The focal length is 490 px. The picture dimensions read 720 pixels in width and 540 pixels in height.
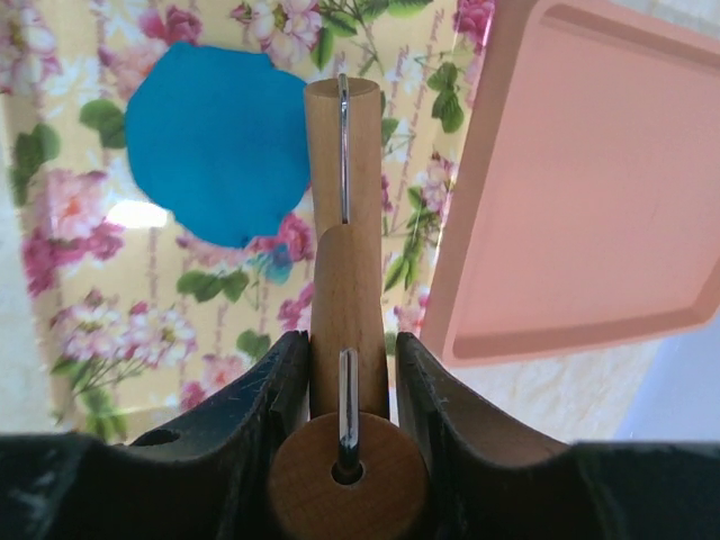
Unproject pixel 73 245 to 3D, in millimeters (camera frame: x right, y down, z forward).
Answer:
(-131, -11, 222)

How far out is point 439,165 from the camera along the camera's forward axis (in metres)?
0.29

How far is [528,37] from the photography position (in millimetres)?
257

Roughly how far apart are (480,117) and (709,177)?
0.812ft

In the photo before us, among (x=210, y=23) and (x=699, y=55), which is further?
(x=699, y=55)

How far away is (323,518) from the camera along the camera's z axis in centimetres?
7.7

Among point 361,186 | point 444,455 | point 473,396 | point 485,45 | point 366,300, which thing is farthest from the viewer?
point 485,45

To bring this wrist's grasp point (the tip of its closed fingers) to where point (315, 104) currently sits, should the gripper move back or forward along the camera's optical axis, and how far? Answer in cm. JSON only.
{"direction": "forward", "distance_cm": 3.6}

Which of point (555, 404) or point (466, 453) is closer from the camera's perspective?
point (466, 453)

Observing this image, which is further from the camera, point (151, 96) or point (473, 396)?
point (151, 96)

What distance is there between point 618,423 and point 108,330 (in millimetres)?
560

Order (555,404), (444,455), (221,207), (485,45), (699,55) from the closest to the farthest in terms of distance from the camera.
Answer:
1. (444,455)
2. (221,207)
3. (485,45)
4. (699,55)
5. (555,404)

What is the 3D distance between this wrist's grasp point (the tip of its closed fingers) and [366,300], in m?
0.01

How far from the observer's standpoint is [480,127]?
276 millimetres

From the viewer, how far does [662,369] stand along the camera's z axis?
544mm

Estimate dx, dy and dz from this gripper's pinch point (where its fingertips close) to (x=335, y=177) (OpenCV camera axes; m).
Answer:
(-0.007, -0.057, 0.040)

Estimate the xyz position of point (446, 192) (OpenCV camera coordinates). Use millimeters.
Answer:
(52, -47, 296)

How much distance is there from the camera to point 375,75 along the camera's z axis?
246 mm

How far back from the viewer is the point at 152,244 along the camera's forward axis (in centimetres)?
23.6

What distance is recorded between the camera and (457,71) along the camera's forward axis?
0.26 m

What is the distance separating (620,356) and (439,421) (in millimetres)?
490

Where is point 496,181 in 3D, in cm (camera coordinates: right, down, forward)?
(8.5, -5.5, 30.1)

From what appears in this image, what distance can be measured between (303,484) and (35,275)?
19.3 cm

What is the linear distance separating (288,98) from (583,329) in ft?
1.00

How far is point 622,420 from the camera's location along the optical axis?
22.32 inches

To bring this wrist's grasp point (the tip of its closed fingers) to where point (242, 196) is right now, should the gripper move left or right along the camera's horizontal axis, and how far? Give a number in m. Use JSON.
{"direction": "left", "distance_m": 0.056}

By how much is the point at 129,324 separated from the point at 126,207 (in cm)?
6.3
